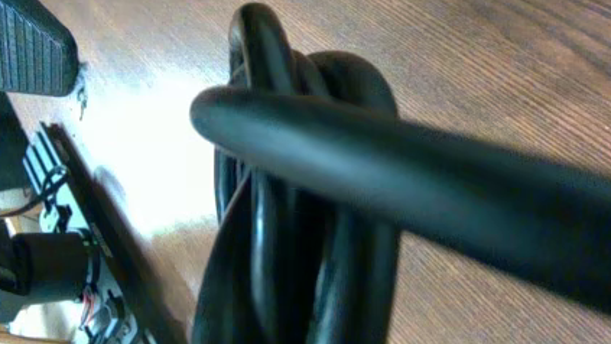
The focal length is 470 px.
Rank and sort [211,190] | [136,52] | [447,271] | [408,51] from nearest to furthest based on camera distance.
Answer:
1. [447,271]
2. [408,51]
3. [211,190]
4. [136,52]

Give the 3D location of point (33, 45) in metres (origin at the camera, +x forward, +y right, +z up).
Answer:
(0.085, -0.051, 0.024)

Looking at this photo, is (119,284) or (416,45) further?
(119,284)

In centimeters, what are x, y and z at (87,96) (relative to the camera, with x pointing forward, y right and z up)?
(50.1, -24.1, 8.4)

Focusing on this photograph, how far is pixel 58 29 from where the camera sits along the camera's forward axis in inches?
3.36

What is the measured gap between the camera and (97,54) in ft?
1.623

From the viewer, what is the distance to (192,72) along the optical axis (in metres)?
0.396

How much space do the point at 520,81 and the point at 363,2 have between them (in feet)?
0.366

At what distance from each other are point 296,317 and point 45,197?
1.614ft

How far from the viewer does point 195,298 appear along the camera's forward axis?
1.227 feet

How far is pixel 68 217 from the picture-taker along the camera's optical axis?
451 millimetres

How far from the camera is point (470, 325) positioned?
0.248 m

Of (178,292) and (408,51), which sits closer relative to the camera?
(408,51)

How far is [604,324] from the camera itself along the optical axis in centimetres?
21.5

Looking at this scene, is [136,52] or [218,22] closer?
[218,22]

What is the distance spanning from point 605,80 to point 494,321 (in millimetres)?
126

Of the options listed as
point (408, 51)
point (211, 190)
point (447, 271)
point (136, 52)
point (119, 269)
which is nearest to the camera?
point (447, 271)

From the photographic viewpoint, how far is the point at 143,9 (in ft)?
1.472

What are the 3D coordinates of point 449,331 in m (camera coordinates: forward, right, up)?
(0.254, 0.076, -0.085)

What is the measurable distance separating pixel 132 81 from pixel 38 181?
0.172 meters

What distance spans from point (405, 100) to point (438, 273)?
0.328ft

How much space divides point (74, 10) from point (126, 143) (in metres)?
0.211

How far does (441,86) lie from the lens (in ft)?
0.874
